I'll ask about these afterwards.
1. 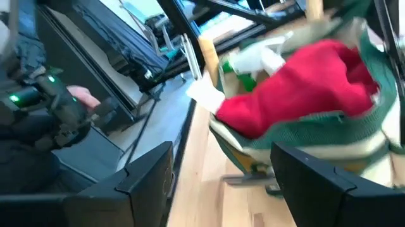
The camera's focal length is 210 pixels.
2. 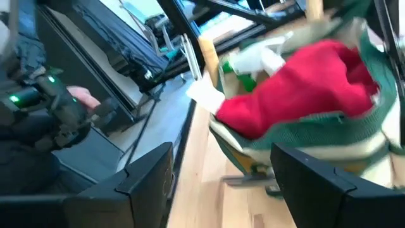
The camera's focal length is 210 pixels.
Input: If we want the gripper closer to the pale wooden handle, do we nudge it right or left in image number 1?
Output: right
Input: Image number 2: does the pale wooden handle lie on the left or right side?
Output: right
